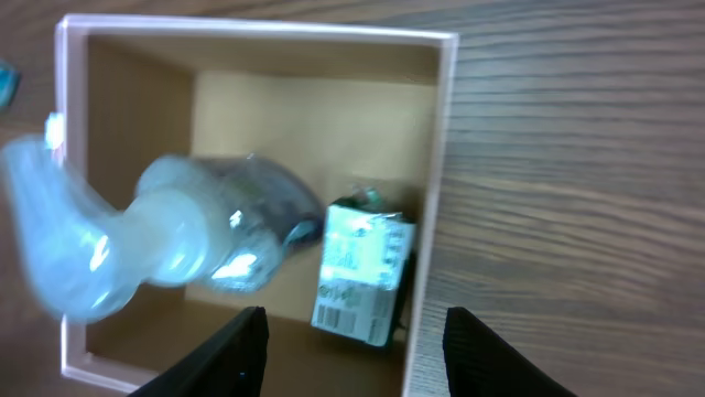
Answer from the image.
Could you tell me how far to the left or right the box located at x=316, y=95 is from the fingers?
Just about 2.4 cm left.

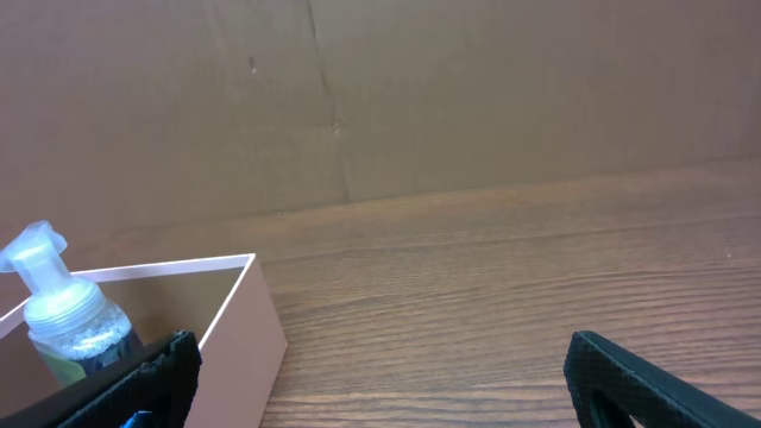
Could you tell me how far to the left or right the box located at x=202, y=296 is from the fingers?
Just about 15.7 cm left.

